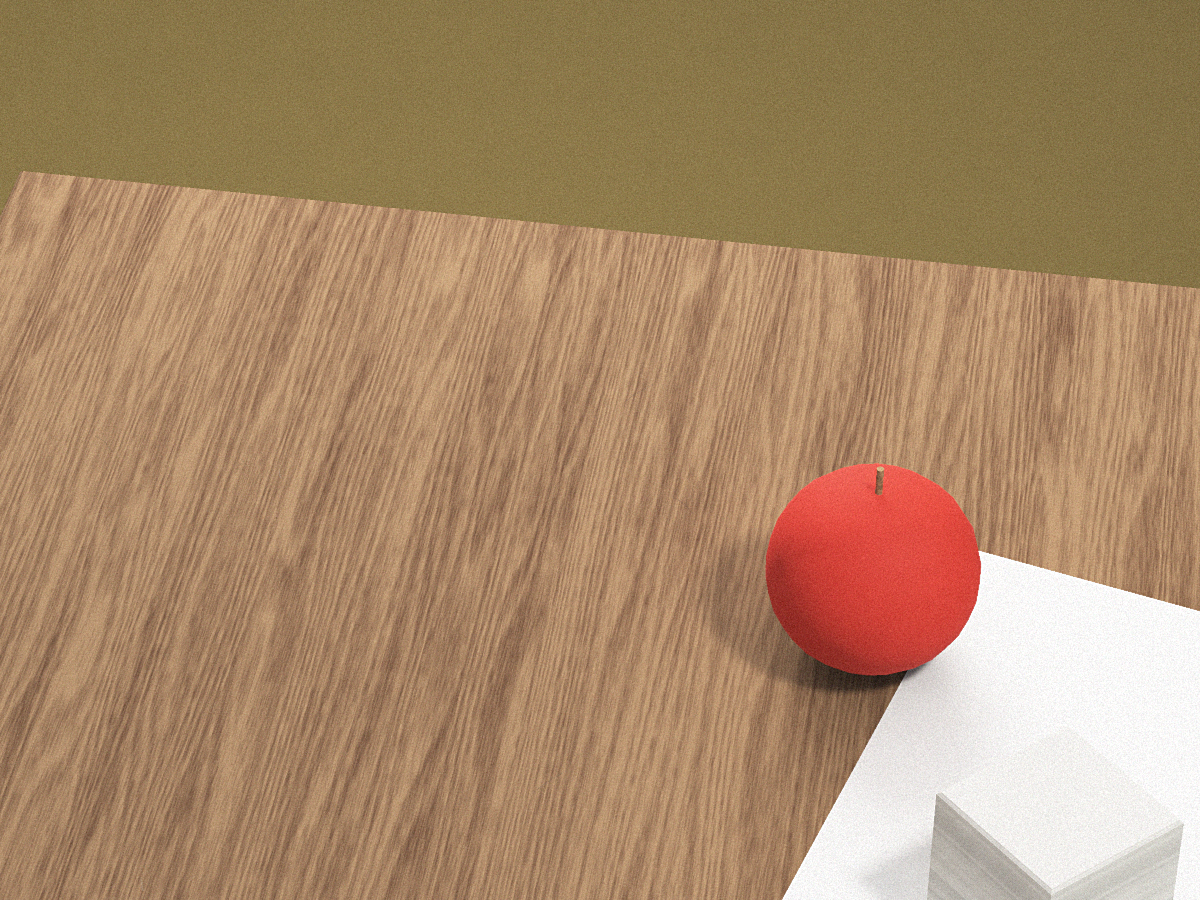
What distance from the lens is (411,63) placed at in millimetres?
2858

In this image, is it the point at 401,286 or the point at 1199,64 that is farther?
the point at 1199,64

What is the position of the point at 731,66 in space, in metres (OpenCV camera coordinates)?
(0.090, -0.263, 2.861)

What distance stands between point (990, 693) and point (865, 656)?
0.169 feet

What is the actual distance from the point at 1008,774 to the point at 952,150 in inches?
60.16

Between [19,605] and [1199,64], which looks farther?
[1199,64]

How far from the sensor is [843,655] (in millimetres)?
1379

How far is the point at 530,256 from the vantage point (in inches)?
62.67

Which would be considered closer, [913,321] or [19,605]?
[19,605]

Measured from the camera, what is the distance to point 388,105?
2.818 m

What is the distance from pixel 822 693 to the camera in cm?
140.0

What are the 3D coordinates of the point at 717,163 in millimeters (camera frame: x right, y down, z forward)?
(78, -190, 2770)

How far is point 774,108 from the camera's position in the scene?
2.822m

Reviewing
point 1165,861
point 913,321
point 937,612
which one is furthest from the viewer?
point 913,321

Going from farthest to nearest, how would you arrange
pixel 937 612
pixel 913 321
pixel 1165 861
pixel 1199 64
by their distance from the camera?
pixel 1199 64 > pixel 913 321 > pixel 937 612 > pixel 1165 861

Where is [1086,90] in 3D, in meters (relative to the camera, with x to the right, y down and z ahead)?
(0.332, -0.245, 2.844)

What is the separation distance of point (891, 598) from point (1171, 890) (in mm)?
139

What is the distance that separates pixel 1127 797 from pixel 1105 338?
1.022 feet

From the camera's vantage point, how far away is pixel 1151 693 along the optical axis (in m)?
1.402

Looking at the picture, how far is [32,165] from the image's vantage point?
2756mm

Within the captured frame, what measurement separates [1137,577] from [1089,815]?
0.188 meters

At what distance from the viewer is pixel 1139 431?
151.3 cm

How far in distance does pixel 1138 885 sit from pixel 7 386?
47.9 centimetres
